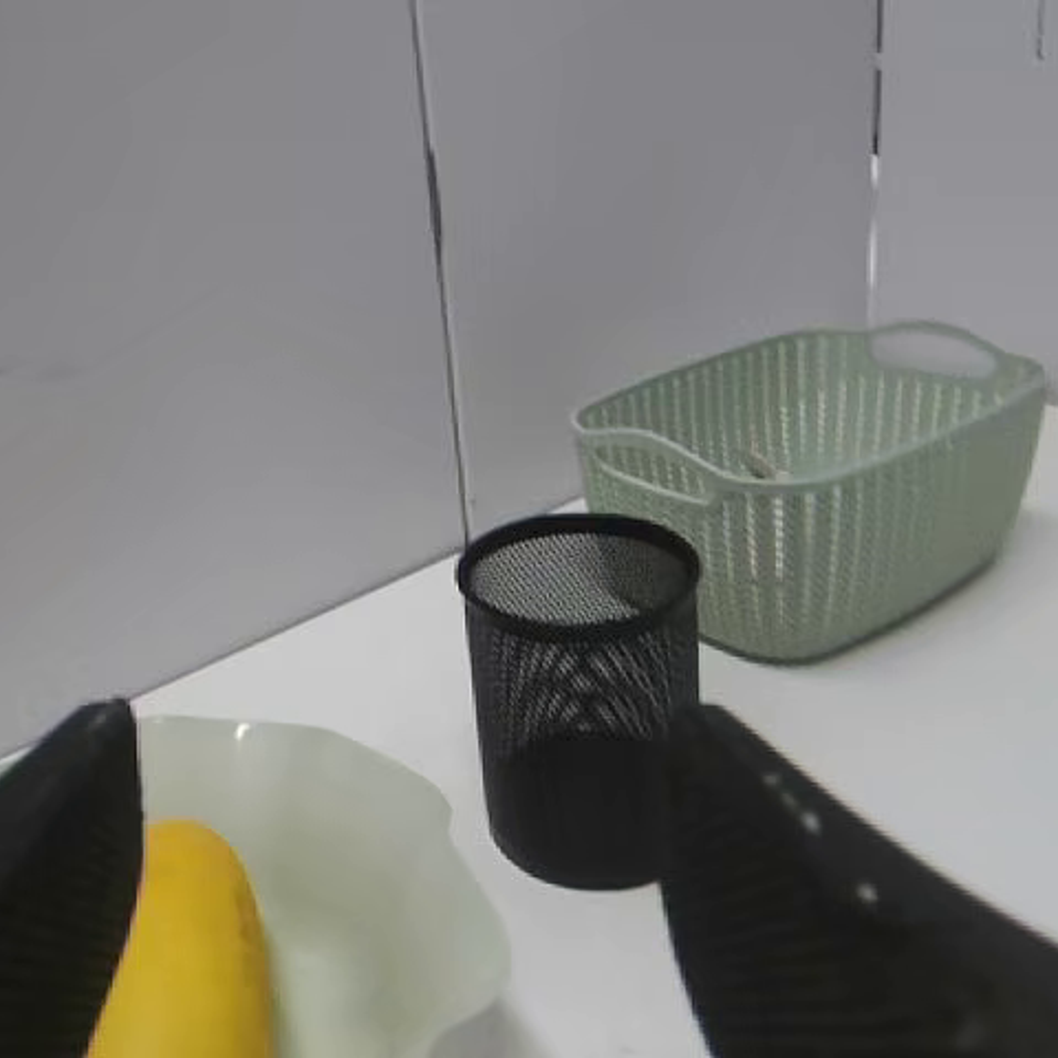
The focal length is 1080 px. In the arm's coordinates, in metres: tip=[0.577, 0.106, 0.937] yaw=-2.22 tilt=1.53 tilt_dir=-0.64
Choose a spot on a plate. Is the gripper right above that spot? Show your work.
Plate: at (384, 849)
Where the gripper would land: below the picture
Offset right in the picture ~ -0.015 m
Offset up in the picture ~ 0.163 m
Picture right, in the arm's axes = (cos(yaw), sin(yaw)) = (cos(-2.22), sin(-2.22)) = (-0.605, -0.797)
Picture up, in the arm's axes = (-sin(yaw), cos(yaw)) = (0.797, -0.605)
Move = offset right * picture right + offset up * picture up = -0.015 * (-0.605, -0.797) + 0.163 * (0.797, -0.605) = (0.139, -0.087) m
Goal = tip + move = (0.577, 0.106) + (0.139, -0.087) = (0.716, 0.019) m
Length of the move = sqrt(0.139**2 + (-0.087)**2) = 0.164 m
Lined up (within 0.02 m)? 0.164 >= 0.02, so no
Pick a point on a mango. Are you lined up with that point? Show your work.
Mango: at (184, 948)
Where the gripper would land: below the picture
Offset right in the picture ~ -0.068 m
Offset up in the picture ~ 0.121 m
Picture right, in the arm's axes = (cos(yaw), sin(yaw)) = (cos(-2.22), sin(-2.22)) = (-0.605, -0.797)
Picture up, in the arm's axes = (-sin(yaw), cos(yaw)) = (0.797, -0.605)
Move = offset right * picture right + offset up * picture up = -0.068 * (-0.605, -0.797) + 0.121 * (0.797, -0.605) = (0.138, -0.019) m
Goal = tip + move = (0.577, 0.106) + (0.138, -0.019) = (0.715, 0.087) m
Length of the move = sqrt(0.138**2 + (-0.019)**2) = 0.139 m
Lined up (within 0.02 m)? 0.139 >= 0.02, so no
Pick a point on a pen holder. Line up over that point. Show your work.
Pen holder: at (574, 697)
Where the gripper would land: below the picture
Offset right in the picture ~ 0.048 m
Offset up in the picture ~ 0.188 m
Picture right, in the arm's axes = (cos(yaw), sin(yaw)) = (cos(-2.22), sin(-2.22)) = (-0.605, -0.797)
Picture up, in the arm's axes = (-sin(yaw), cos(yaw)) = (0.797, -0.605)
Move = offset right * picture right + offset up * picture up = 0.048 * (-0.605, -0.797) + 0.188 * (0.797, -0.605) = (0.121, -0.152) m
Goal = tip + move = (0.577, 0.106) + (0.121, -0.152) = (0.698, -0.046) m
Length of the move = sqrt(0.121**2 + (-0.152)**2) = 0.194 m
Already lined up (within 0.02 m)? 0.194 >= 0.02, so no
